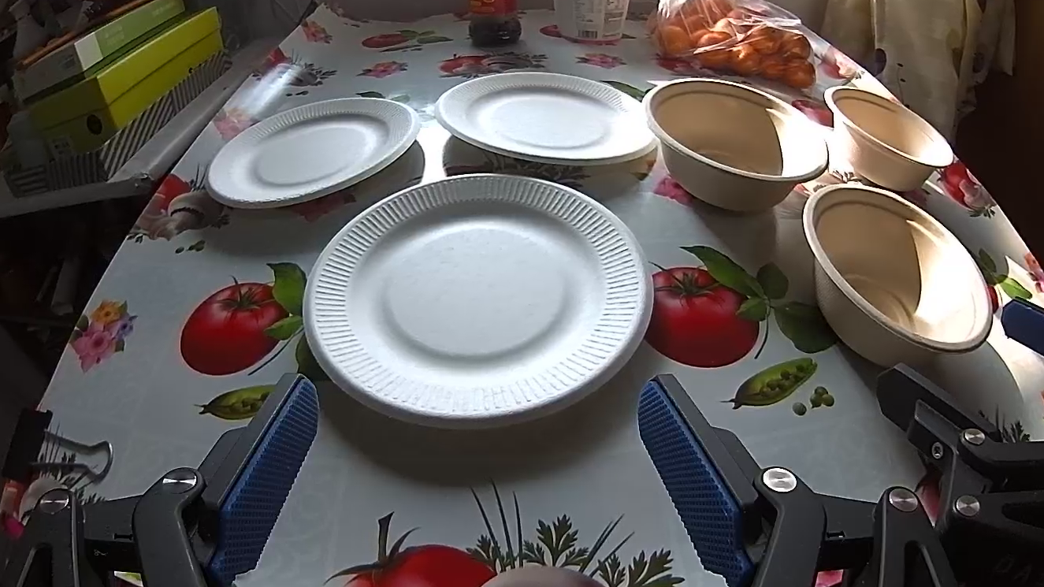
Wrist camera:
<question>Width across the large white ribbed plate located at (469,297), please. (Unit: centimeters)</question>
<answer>roughly 17.2 cm</answer>
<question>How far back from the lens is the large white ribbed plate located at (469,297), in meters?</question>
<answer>roughly 0.247 m</answer>
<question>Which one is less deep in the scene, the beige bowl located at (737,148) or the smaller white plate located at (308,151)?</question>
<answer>the beige bowl</answer>
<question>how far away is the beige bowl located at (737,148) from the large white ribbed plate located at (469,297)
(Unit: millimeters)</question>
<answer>roughly 236 mm</answer>
